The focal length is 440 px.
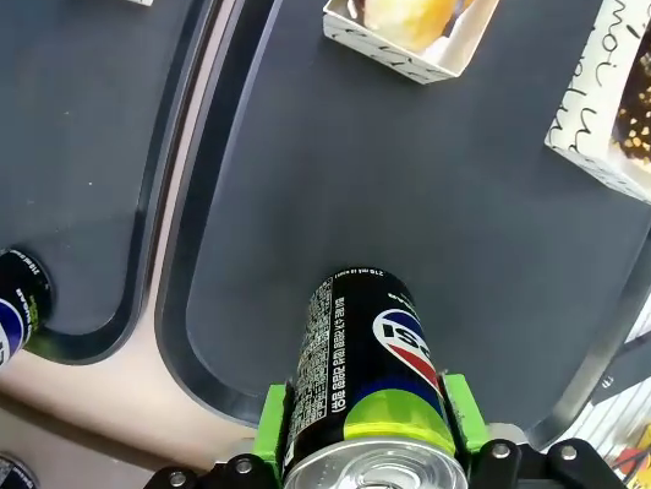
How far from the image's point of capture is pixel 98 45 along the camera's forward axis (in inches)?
7.10

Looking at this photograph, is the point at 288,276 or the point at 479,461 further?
the point at 288,276

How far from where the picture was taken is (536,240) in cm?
21.6

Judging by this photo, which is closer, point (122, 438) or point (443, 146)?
point (443, 146)

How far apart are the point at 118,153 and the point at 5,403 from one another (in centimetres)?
19.7

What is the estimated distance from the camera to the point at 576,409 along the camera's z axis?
24.8cm

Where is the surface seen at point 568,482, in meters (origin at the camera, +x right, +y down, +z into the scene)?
(0.056, 0.054, 0.081)

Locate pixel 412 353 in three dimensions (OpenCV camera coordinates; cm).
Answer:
(2.7, 3.3, 13.2)

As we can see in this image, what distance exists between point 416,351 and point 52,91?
207 millimetres

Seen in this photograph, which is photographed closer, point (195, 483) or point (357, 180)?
point (195, 483)

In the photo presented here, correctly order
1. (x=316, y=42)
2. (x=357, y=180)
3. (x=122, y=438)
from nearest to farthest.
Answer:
(x=316, y=42) < (x=357, y=180) < (x=122, y=438)

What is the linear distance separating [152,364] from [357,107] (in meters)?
0.18

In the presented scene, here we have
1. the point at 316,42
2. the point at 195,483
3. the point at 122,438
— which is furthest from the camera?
the point at 122,438

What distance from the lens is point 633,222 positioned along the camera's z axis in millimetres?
214

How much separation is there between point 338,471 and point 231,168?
0.14 meters

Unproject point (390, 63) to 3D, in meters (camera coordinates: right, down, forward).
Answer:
(0.027, -0.077, 0.177)

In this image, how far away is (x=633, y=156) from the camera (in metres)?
0.15

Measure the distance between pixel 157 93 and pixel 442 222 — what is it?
15.0cm

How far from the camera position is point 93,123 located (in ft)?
0.63

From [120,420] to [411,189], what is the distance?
0.23 meters

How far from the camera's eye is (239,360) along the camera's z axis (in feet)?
0.77

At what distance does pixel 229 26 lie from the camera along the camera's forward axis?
0.594 feet

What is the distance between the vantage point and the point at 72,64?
182 mm
